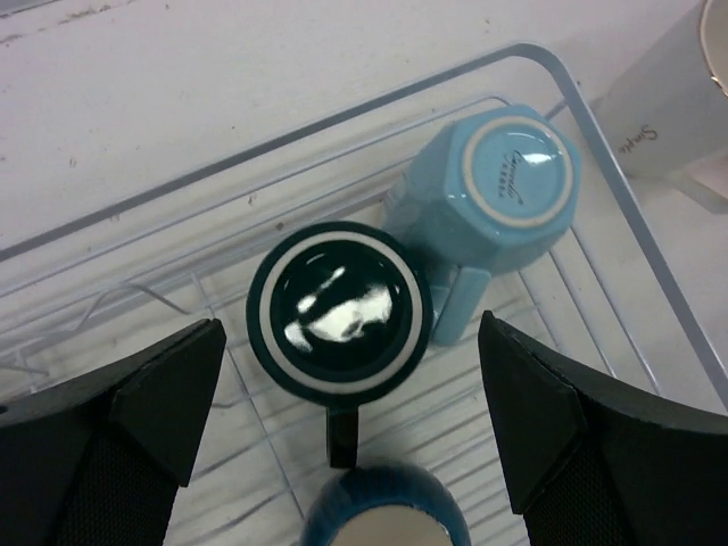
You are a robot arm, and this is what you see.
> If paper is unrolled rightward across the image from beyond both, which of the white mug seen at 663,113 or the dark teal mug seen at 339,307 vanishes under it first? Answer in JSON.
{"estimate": "the dark teal mug"}
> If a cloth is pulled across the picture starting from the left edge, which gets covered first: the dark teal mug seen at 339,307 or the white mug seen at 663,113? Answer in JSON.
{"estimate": "the dark teal mug"}
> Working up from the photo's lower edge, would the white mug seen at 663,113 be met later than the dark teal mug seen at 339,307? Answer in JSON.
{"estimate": "yes"}
